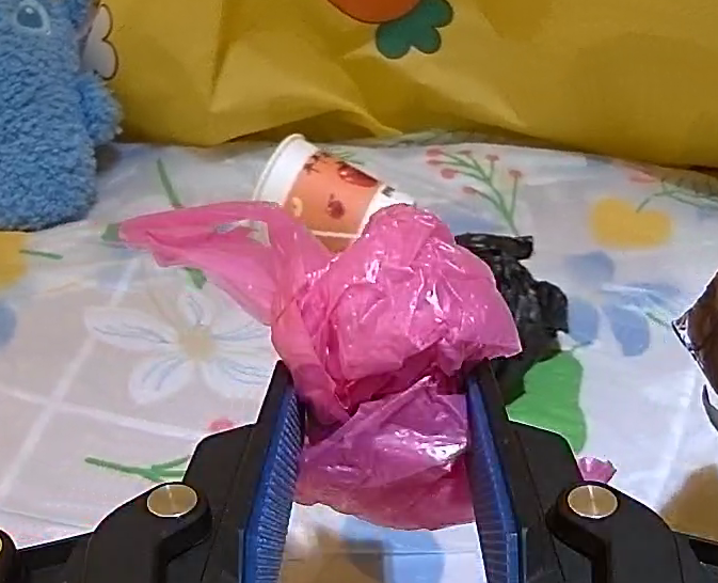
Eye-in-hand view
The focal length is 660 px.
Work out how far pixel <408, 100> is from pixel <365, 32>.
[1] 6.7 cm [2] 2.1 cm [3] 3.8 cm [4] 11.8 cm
1
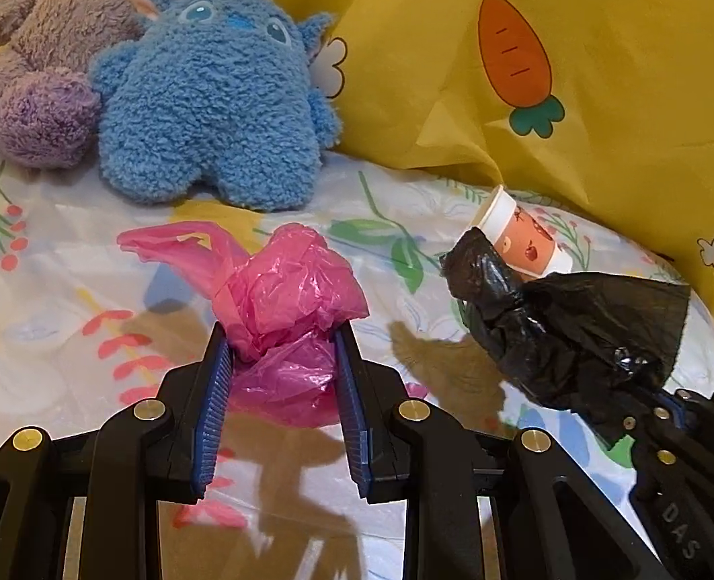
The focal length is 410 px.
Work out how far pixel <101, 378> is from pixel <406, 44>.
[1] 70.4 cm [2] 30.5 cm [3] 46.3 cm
2
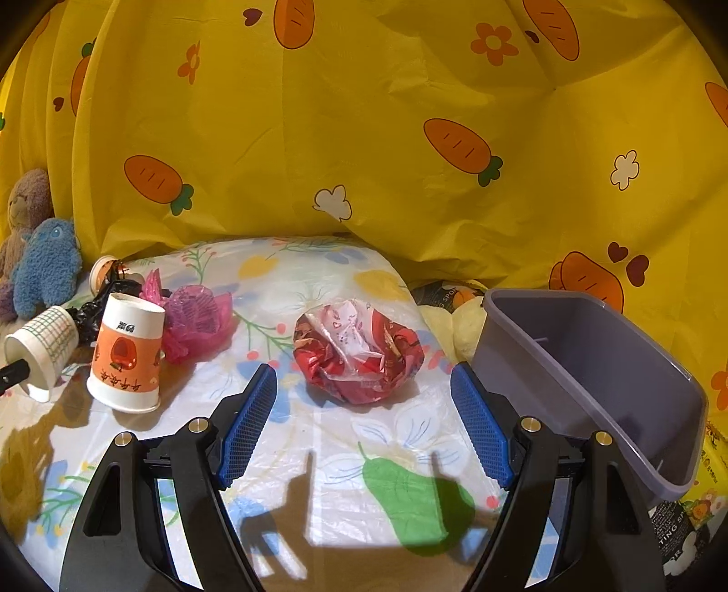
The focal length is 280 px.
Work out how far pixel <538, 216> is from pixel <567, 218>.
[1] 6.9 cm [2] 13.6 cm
1
